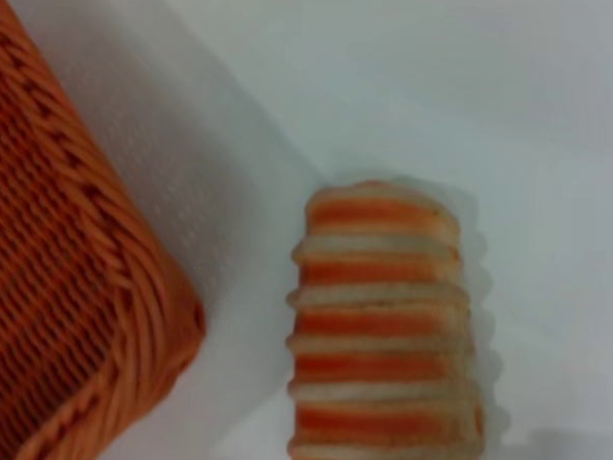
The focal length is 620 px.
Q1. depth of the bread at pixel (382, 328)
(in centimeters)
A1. 21.3

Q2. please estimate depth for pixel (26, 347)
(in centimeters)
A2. 28.1

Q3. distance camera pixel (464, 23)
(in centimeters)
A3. 25.8

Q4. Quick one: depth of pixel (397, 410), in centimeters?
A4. 20.4

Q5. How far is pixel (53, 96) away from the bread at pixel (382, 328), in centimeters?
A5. 13.3

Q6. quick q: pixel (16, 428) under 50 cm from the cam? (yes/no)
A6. yes

